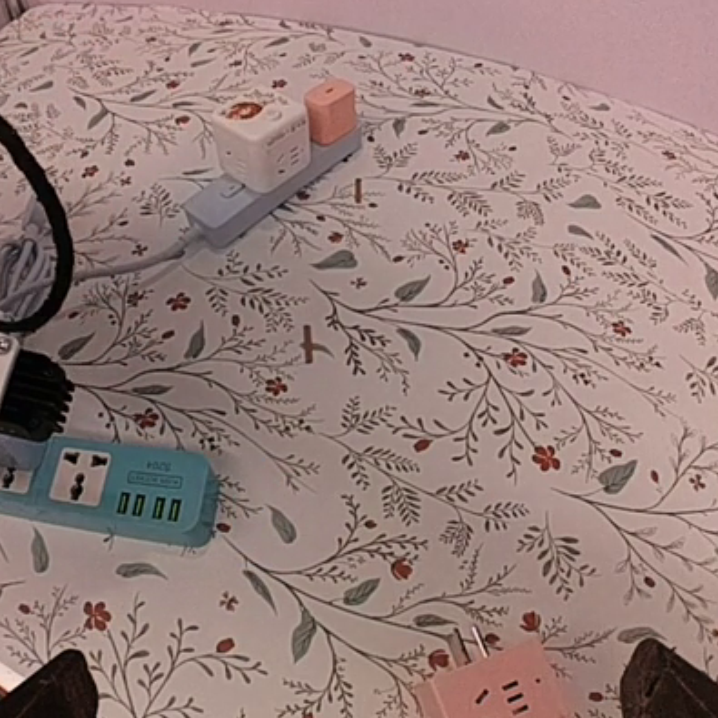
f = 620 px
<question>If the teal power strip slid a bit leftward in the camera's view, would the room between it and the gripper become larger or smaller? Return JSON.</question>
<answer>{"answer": "larger"}</answer>
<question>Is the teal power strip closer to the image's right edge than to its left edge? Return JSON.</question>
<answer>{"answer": "no"}</answer>
